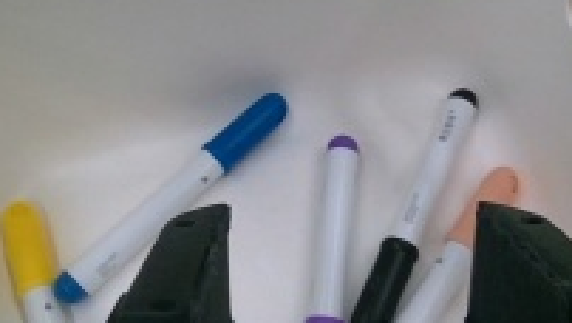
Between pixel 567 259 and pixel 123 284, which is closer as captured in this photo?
pixel 567 259

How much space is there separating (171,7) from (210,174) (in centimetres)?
7.5

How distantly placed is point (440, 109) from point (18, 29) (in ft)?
0.611

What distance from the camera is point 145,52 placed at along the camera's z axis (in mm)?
261

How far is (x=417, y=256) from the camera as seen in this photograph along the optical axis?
0.260 meters

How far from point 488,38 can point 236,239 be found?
141mm

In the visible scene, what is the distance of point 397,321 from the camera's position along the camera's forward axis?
0.251 m

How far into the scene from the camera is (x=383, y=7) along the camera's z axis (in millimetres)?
273

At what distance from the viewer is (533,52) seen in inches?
9.72

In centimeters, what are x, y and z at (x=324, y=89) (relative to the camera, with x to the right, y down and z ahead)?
(1.9, -3.5, 30.2)

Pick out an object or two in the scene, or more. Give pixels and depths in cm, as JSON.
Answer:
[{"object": "blue marker", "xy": [168, 194], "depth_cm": 27.7}, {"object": "purple marker", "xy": [329, 279], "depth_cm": 26.0}, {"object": "peach marker", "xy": [423, 304], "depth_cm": 25.0}, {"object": "black marker", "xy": [414, 213], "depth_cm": 26.7}, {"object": "yellow marker", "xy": [26, 267], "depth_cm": 25.9}]

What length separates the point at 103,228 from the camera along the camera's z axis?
0.280 meters

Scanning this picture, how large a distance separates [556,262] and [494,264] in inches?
0.52

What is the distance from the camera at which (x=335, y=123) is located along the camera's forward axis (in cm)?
30.4

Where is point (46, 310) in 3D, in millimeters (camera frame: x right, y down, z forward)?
(-98, 61, 251)

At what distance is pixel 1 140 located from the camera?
266 millimetres

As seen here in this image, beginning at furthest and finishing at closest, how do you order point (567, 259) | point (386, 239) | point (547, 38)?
1. point (386, 239)
2. point (547, 38)
3. point (567, 259)

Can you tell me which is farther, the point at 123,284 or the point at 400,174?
the point at 400,174
